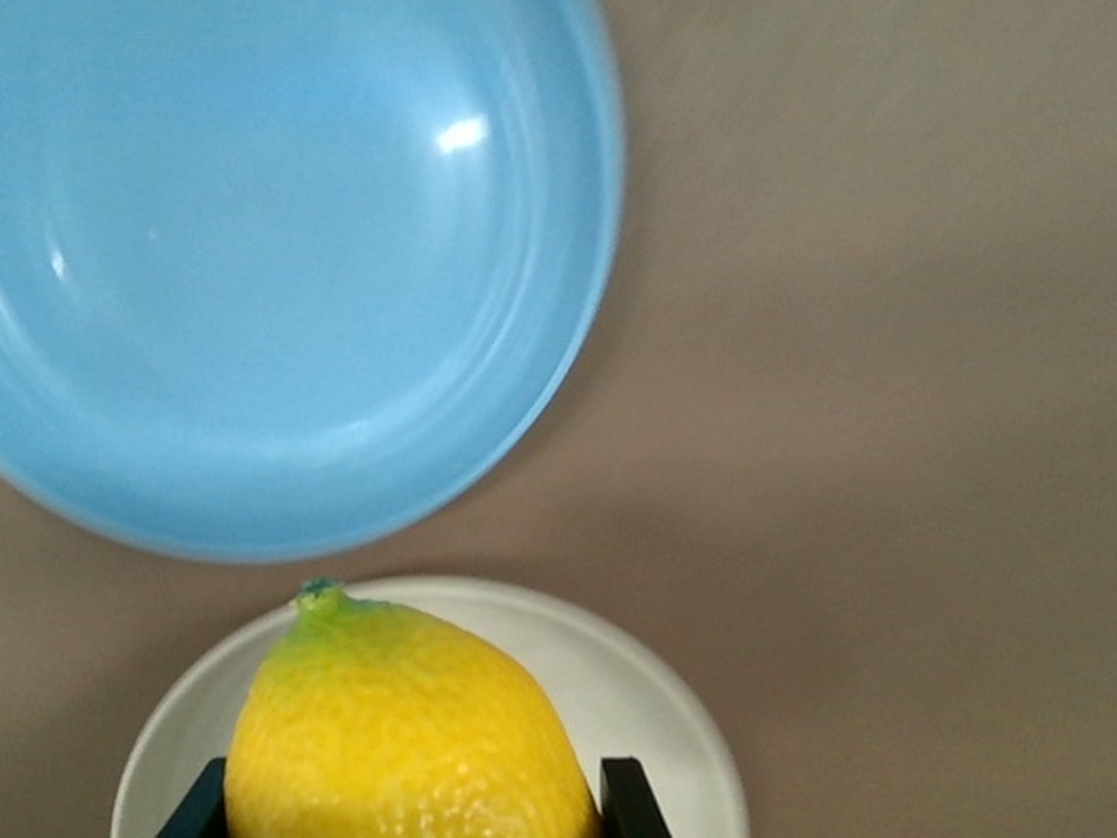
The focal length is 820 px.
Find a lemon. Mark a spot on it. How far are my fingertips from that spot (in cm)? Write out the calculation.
Where the fingertips would meet: at (426, 784), depth ≈ 16.4 cm
Lemon: at (417, 826), depth ≈ 11.4 cm
Forward = object depth − fingertip depth = 11.4 − 16.4 = -5.0 cm
Right of the fingertips ≈ 0.2 cm
Down from the fingertips ≈ -1.2 cm
Total distance = √(forward² + right² + down²) = √((-5.0)² + 0.2² + (-1.2)²) = 5.1 cm
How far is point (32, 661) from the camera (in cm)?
25.6
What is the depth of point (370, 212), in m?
0.219
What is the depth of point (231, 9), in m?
0.205
